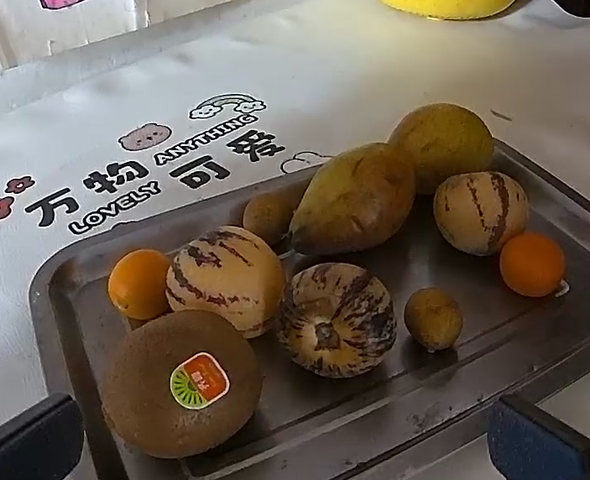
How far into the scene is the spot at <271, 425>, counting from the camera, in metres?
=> It's 0.256 m away.
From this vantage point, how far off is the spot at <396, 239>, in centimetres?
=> It's 34.9 cm away.
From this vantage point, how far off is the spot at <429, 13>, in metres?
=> I'd estimate 0.592 m.
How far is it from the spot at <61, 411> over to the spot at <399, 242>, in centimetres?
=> Roughly 25.7 cm.
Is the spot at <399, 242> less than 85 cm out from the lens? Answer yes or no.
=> yes
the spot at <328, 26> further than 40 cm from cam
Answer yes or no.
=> yes
